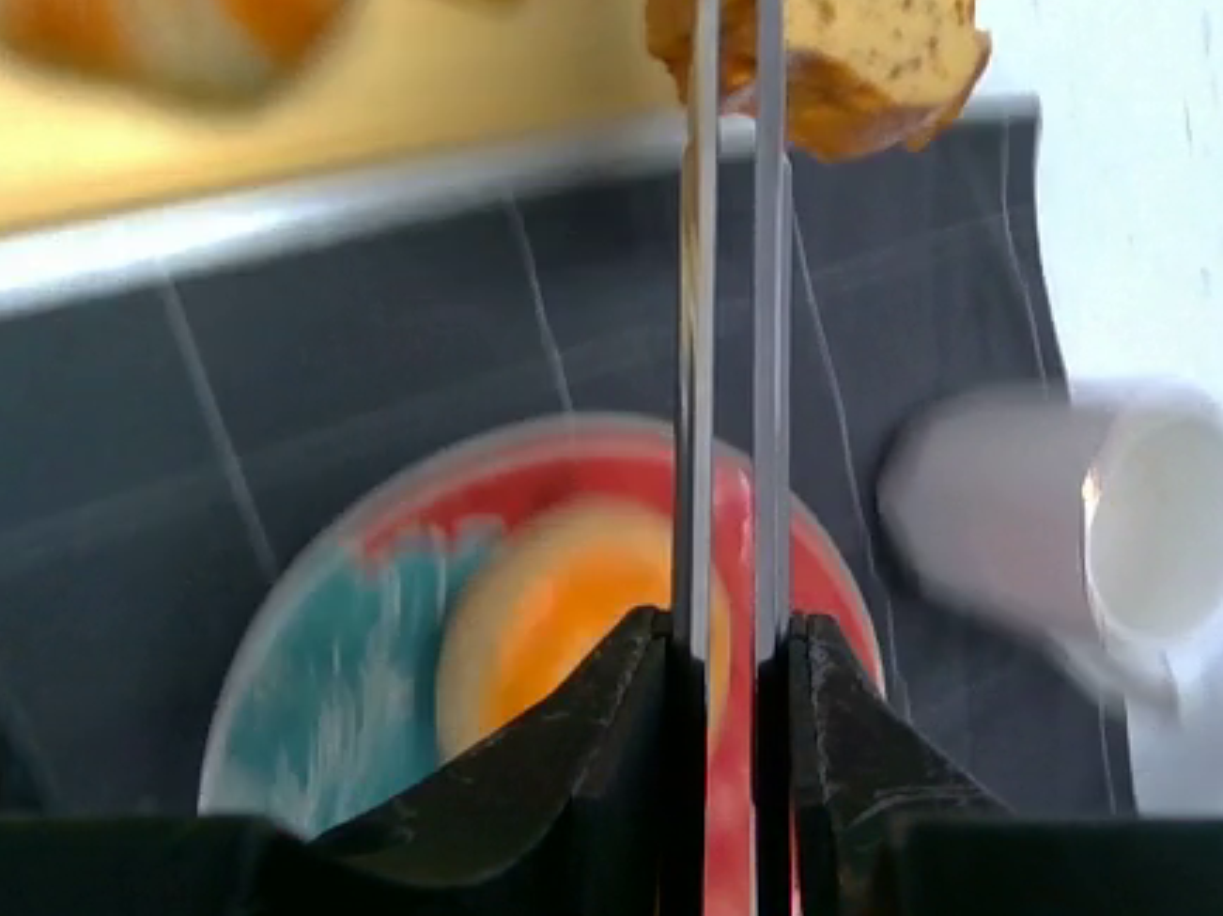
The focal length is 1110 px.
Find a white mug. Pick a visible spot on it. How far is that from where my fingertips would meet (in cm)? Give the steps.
Where the fingertips would meet: pixel (733, 637), depth ≈ 14.9 cm
White mug: pixel (1086, 522), depth ≈ 31.1 cm
Ahead = object depth - fingertip depth = 31.1 - 14.9 = 16.2 cm
Right of the fingertips ≈ 9.3 cm
Down from the fingertips ≈ -1.4 cm
Total distance = sqrt(ahead^2 + right^2 + down^2) = sqrt(16.2^2 + 9.3^2 + (-1.4)^2) = 18.7 cm
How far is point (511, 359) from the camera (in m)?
0.330
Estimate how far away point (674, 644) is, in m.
0.128
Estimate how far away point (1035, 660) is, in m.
0.458
